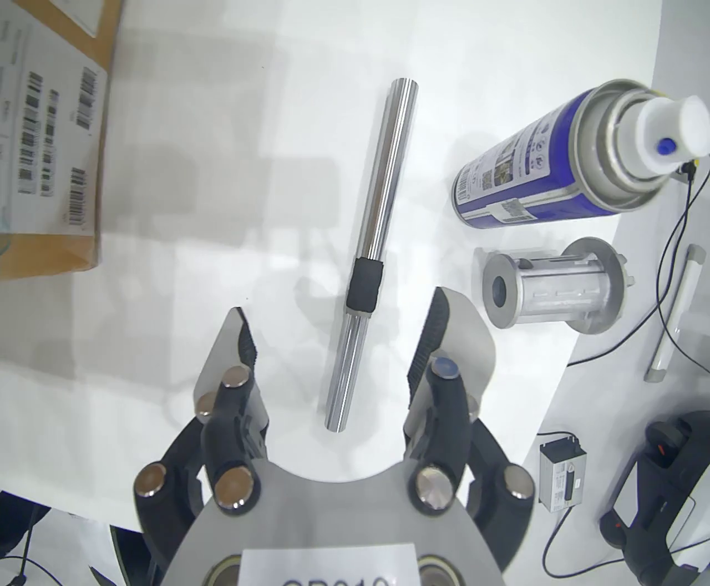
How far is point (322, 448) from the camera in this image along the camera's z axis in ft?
0.72

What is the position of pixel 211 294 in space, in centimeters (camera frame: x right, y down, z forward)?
(-9.8, 0.1, 19.4)

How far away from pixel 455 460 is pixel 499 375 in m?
0.17

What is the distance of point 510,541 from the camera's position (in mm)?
65

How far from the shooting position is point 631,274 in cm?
78.2

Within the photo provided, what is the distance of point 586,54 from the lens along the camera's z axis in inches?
6.33

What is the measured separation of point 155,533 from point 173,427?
0.599 ft

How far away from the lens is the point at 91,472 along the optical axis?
215mm

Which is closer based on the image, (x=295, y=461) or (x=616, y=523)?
(x=295, y=461)

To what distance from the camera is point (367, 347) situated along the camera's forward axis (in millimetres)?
204

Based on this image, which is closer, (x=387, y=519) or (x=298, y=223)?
(x=387, y=519)

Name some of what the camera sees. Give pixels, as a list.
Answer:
- table [222,221]
- single steel rod [383,189]

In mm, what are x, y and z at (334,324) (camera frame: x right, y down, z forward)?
(-10, 23, 202)

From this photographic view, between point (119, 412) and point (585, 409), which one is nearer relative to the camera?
point (119, 412)

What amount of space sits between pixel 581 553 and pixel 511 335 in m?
1.53

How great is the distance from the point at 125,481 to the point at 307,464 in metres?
0.16

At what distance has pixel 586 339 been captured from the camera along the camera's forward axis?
2.641 ft

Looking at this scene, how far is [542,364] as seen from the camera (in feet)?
0.68
